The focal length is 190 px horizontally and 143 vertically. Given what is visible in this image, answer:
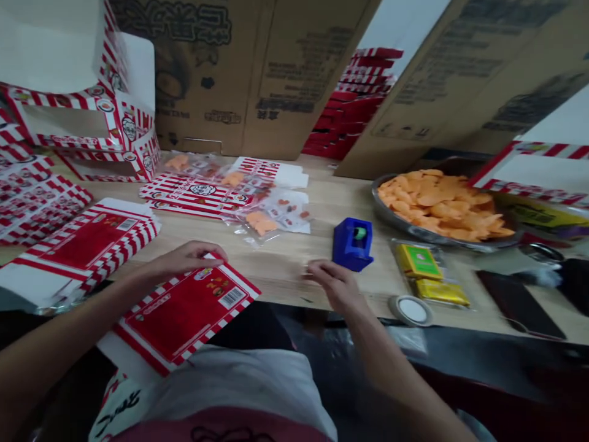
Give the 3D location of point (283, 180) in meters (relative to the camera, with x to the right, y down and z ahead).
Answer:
(-0.039, -0.179, 0.664)

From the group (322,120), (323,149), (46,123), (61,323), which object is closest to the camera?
(61,323)

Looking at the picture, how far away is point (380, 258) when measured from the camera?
0.556 m

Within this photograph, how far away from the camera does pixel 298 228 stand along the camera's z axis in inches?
20.62

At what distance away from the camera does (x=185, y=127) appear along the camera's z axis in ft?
1.892

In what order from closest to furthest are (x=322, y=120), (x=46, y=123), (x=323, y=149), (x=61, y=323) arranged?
(x=61, y=323) < (x=46, y=123) < (x=322, y=120) < (x=323, y=149)

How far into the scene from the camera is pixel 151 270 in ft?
0.751

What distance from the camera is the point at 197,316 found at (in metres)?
0.273

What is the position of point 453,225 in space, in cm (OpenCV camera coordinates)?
(37.0, 1.4, 61.2)

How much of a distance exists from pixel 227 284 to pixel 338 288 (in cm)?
17.5

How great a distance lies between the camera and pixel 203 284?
290 mm

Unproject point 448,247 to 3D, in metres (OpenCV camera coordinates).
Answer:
(0.383, 0.093, 0.650)

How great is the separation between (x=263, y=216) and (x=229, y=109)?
0.446m

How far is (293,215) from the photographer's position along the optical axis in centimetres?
54.7

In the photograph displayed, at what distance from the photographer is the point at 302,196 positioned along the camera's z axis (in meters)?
0.627

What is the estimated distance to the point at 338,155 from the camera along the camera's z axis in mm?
887

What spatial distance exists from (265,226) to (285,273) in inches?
5.86

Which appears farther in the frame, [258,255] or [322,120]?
[322,120]

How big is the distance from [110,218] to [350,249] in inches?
21.11

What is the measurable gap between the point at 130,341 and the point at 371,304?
43.3 centimetres

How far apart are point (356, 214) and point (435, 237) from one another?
0.185 m

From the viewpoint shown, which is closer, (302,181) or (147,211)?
(147,211)
